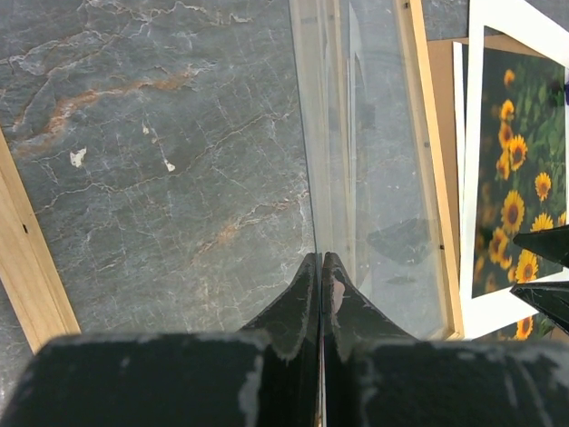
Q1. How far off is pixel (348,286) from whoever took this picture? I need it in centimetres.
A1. approx. 10.5 cm

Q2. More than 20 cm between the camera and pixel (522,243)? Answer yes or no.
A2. yes

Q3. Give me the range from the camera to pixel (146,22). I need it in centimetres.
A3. approx. 23.2 cm

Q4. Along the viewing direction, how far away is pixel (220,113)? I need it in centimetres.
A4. approx. 25.9 cm

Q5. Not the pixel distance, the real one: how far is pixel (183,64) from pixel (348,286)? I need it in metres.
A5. approx. 0.194 m

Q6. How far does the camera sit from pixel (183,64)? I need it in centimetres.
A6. approx. 24.5 cm

